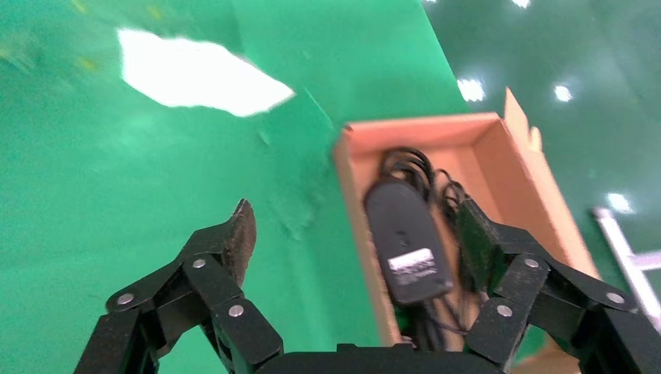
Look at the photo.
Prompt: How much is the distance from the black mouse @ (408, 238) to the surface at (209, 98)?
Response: 21.7 centimetres.

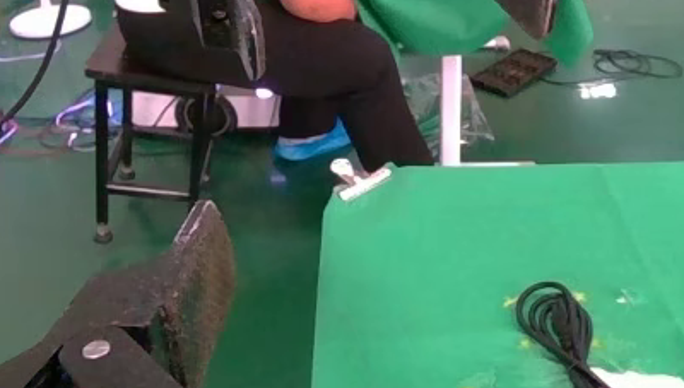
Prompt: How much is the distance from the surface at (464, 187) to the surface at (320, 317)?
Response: 25.4 centimetres.

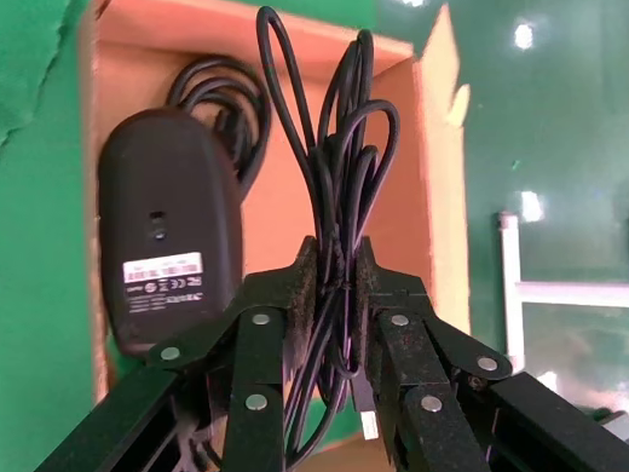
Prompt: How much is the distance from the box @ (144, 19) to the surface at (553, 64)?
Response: 166.3 centimetres.

